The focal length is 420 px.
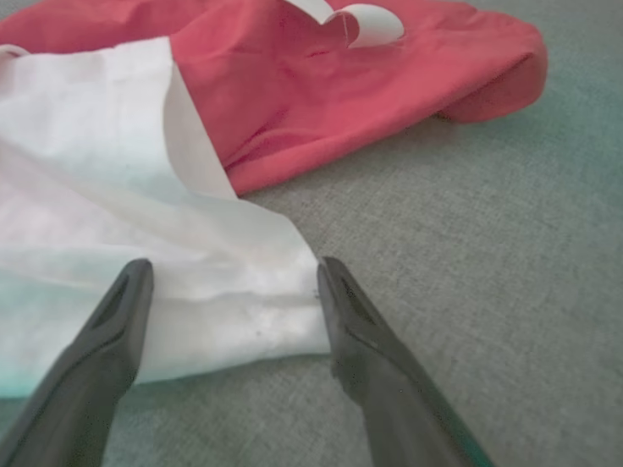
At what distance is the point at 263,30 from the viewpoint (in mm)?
139

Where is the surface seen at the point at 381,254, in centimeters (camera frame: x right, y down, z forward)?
(1.9, 0.6, 12.5)

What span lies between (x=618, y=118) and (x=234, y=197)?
16.9cm

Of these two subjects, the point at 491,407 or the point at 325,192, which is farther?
the point at 325,192

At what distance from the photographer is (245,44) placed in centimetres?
13.4

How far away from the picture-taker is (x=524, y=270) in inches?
5.14

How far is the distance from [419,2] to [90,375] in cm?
18.0

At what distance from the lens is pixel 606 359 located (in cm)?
11.8

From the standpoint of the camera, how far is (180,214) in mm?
107

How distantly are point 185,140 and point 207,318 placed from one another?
4.9cm

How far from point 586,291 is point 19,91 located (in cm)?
17.3

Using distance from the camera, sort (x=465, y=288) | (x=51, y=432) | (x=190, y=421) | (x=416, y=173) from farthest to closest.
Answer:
1. (x=416, y=173)
2. (x=465, y=288)
3. (x=190, y=421)
4. (x=51, y=432)

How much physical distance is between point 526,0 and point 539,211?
18.2 cm

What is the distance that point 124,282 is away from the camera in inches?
3.49

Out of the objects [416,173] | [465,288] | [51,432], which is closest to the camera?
[51,432]

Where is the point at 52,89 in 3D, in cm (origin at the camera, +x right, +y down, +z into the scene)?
(-7.4, -4.2, 10.9)

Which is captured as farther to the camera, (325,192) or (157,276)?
(325,192)

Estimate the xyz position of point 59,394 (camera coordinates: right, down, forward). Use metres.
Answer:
(-0.041, 0.027, 0.061)

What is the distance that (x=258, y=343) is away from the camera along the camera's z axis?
99mm

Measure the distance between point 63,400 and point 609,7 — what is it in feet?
1.126

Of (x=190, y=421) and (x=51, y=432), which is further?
(x=190, y=421)

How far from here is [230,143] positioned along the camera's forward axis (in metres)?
0.129

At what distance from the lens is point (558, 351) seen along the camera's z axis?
116 mm
